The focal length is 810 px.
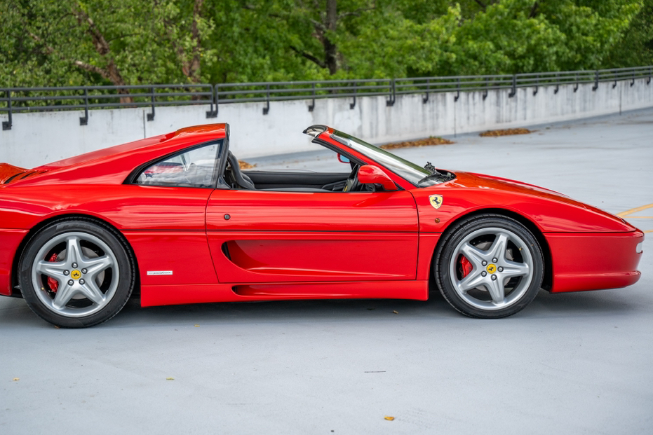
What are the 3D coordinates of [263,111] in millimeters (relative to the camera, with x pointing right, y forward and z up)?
(-1550, 19948, 2615)

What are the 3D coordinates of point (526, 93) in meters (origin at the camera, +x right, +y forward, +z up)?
(6.97, 28.58, 4.33)

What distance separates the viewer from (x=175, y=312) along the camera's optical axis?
18.5ft

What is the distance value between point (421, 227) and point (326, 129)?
988mm

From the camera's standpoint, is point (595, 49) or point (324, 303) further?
point (595, 49)

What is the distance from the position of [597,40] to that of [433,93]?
1310 cm

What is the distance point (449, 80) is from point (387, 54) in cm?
281

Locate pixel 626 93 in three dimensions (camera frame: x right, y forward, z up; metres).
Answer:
(12.60, 34.48, 5.21)

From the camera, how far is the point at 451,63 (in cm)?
3333

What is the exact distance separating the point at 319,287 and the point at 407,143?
17.3 m

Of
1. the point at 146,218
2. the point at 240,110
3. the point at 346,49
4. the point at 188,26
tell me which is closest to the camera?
the point at 146,218

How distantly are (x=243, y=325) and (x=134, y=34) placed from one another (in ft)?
61.7

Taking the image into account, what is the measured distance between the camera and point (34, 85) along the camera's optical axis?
832 inches

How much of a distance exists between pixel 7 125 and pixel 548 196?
12.0 meters

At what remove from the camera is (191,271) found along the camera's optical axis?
5131 millimetres

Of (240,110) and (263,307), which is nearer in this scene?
(263,307)

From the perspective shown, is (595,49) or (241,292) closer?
(241,292)

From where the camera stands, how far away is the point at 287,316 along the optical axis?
18.1 ft

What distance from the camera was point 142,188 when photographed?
17.1 feet

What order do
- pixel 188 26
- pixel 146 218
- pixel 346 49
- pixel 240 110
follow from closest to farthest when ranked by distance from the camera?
pixel 146 218 < pixel 240 110 < pixel 188 26 < pixel 346 49

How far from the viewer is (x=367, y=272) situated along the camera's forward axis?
5.19 m

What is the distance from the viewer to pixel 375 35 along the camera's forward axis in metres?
30.6

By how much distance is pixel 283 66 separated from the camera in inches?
1249
